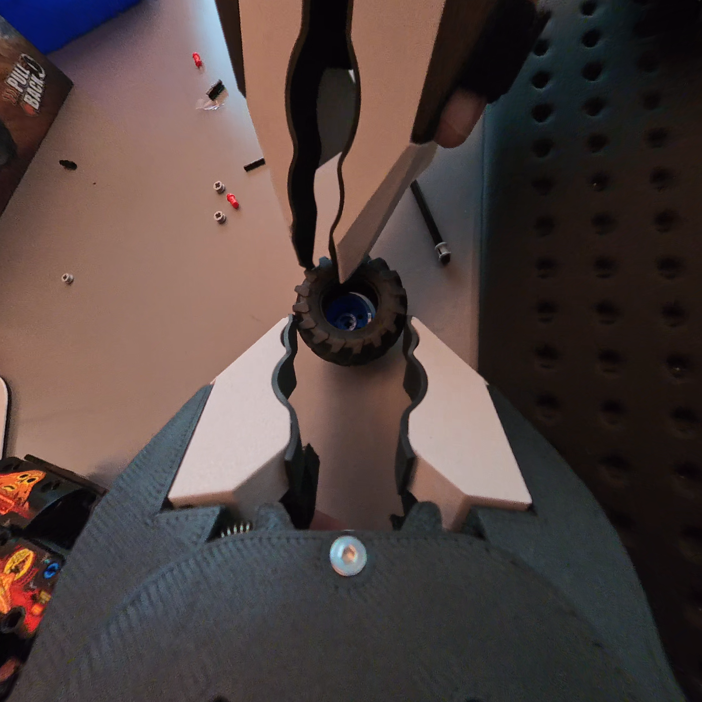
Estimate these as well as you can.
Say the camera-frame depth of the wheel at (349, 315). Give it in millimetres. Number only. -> 157
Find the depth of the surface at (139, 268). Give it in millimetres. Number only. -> 229
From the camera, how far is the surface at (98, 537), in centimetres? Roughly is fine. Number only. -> 6
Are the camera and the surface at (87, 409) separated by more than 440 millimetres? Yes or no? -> No.
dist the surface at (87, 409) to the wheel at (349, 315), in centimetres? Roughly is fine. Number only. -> 21
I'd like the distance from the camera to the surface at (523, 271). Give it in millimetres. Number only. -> 142
